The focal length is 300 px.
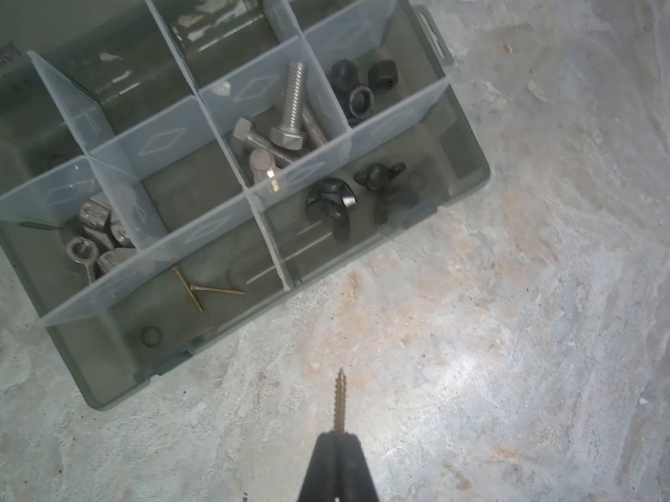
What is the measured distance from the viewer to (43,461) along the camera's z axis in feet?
0.720

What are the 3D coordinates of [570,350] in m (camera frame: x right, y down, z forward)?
(0.202, 0.080, 0.253)

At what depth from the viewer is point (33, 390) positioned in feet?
0.731

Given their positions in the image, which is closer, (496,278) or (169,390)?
(169,390)

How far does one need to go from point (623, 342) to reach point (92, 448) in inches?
17.60

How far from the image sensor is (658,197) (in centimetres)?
26.8

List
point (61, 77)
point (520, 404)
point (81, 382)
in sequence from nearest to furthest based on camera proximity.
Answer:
point (81, 382) < point (61, 77) < point (520, 404)

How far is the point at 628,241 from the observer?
26.3cm

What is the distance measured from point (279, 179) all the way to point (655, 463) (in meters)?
0.386

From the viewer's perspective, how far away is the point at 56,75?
0.661 ft

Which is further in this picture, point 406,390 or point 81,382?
point 406,390

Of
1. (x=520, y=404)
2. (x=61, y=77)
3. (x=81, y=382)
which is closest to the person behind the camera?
(x=81, y=382)

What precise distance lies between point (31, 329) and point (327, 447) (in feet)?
0.908

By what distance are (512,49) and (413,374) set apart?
26.7cm

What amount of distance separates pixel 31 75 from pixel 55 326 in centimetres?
14.9

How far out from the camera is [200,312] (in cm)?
23.3

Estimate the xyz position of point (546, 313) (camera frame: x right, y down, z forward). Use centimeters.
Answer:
(17.9, 5.1, 25.4)

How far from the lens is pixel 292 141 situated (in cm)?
21.9

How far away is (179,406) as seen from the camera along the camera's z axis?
0.229 meters

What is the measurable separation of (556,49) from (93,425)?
0.475m

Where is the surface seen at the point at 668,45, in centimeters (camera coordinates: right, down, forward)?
(28.6, -16.4, 27.7)

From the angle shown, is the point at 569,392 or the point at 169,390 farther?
the point at 569,392

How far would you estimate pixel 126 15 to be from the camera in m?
0.204
